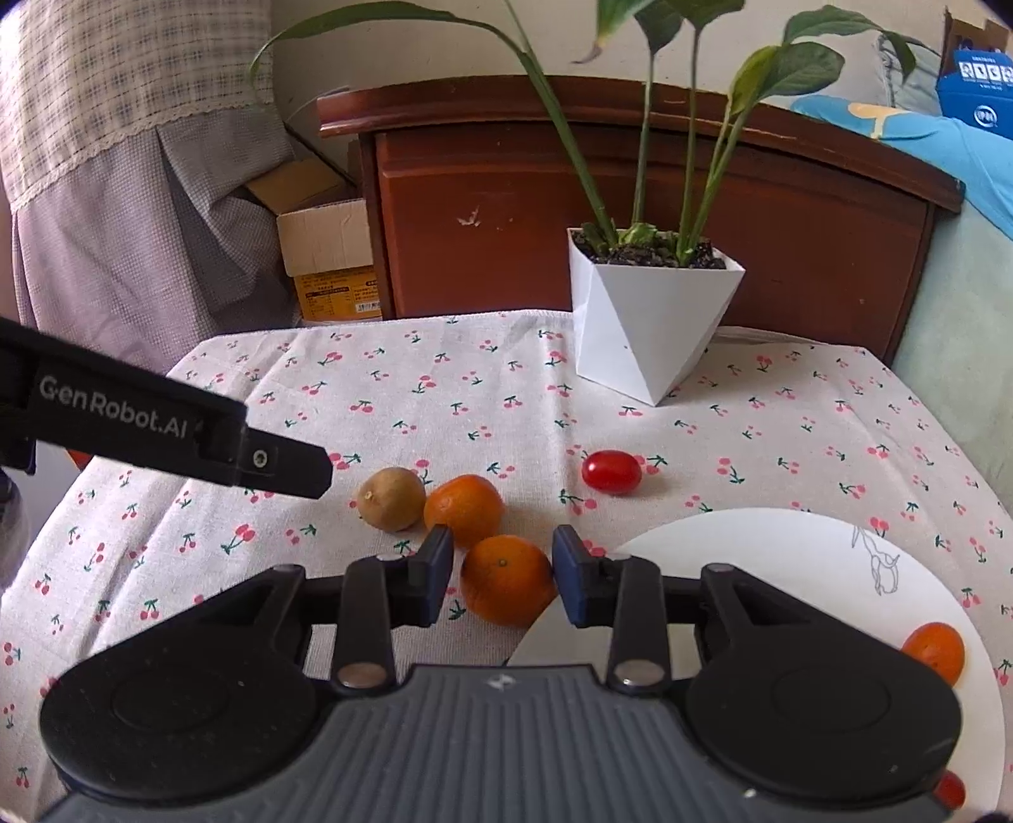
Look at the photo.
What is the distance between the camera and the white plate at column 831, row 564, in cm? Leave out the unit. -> 15.1
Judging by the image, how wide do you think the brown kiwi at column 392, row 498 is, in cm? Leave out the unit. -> 2.9
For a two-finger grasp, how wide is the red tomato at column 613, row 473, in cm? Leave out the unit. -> 1.9
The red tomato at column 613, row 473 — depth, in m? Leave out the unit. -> 0.202
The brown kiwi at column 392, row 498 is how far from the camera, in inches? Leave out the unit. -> 7.2
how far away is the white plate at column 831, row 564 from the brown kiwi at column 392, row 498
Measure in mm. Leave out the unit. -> 182
